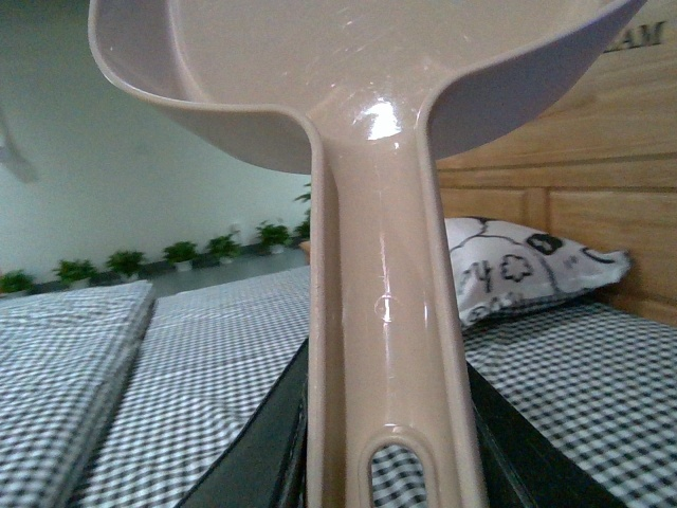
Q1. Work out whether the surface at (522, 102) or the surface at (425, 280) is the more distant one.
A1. the surface at (522, 102)

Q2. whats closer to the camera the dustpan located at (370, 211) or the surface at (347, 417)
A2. the surface at (347, 417)

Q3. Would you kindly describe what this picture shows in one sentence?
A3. A glossy pinkish-beige plastic object that looks like a dustpan is held up close to the camera above a bed with black-and-white checkered bedding, with a patterned pillow, a wooden headboard and a row of potted plants behind it.

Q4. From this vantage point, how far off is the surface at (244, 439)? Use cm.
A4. 6.5 centimetres

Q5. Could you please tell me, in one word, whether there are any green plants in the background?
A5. Yes

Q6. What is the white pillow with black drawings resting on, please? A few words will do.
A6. On the checkered bedding

